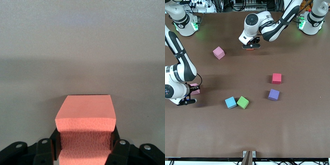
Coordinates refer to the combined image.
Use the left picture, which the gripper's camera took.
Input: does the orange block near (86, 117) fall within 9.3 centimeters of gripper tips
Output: Yes.
